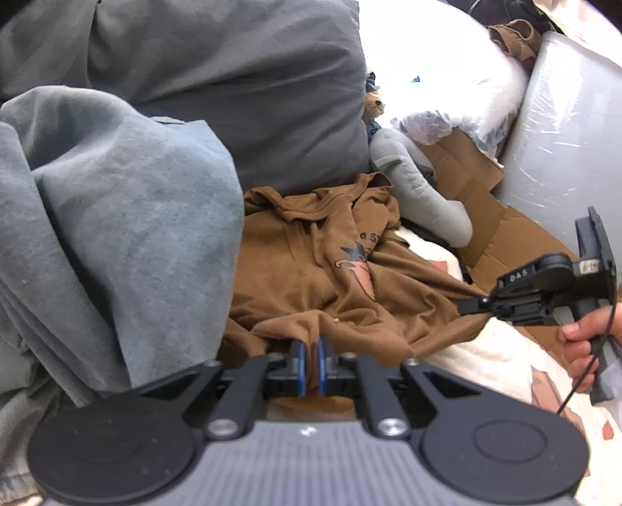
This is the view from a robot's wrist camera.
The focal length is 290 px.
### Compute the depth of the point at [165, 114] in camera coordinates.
Roughly 11.6 in.

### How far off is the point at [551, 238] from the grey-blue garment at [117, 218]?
Roughly 29.9 in.

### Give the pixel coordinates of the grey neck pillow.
[420, 183]

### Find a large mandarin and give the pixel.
No large mandarin in view.

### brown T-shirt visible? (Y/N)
Y.

